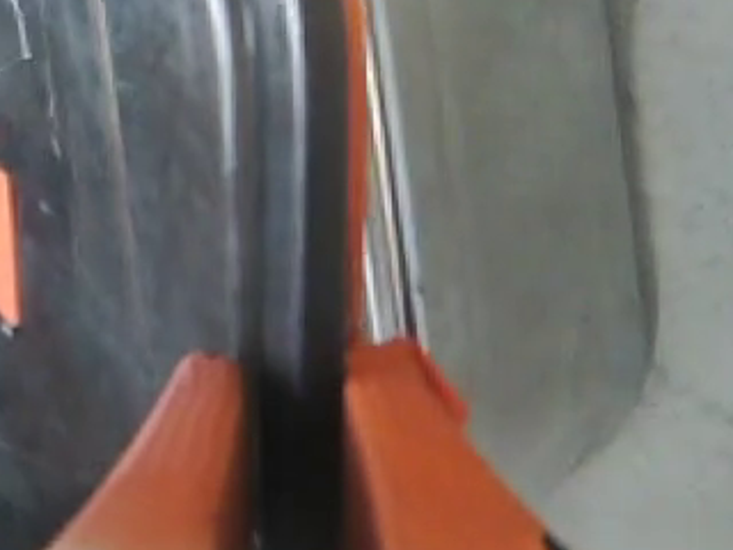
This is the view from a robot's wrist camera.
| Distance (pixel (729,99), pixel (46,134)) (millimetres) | 97 |
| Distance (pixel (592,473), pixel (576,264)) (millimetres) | 45 |
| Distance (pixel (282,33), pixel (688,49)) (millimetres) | 86 |
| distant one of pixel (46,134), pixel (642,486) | pixel (642,486) |
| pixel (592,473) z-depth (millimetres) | 200 |
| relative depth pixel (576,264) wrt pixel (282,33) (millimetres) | 70 |
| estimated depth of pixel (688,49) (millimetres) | 167 |
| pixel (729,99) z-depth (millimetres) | 164 |
